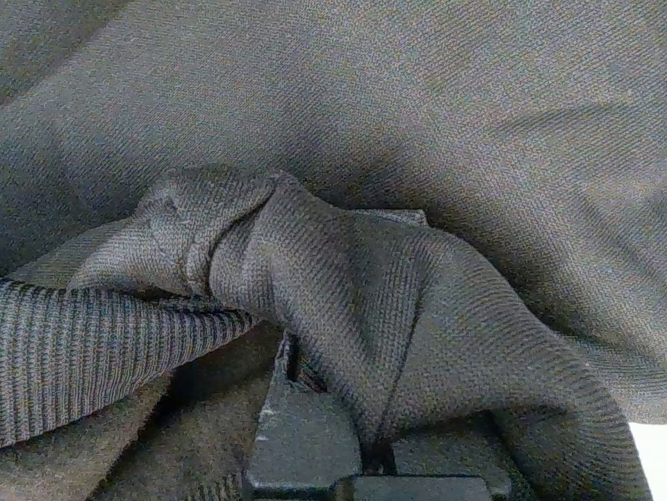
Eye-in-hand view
Pixel column 322, row 149 — depth? Reply in plain English.
=> Looks like 12.0 cm.
Estimate the true distance between pixel column 645, row 92 and pixel column 193, row 142. Reply in plain English.
=> The distance is about 11.5 cm.
Estimate the real-world distance between pixel column 244, row 90 and pixel column 631, row 183. Reply in plain English.
=> Just about 10.2 cm.
So how far away from us is pixel column 193, row 142 in this picture? Reply in plain English.
=> Roughly 11.9 cm from the viewpoint.
distance from camera to pixel column 593, row 181? Reply in plain English.
=> I'd estimate 11.5 cm.
What's the distance to pixel column 645, row 92 from the camera position? Reply in plain English.
=> The depth is 11.2 cm.
Please tell me the depth of pixel column 244, row 90 as seen from the camera. Reply in plain English.
=> It's 11.7 cm away.
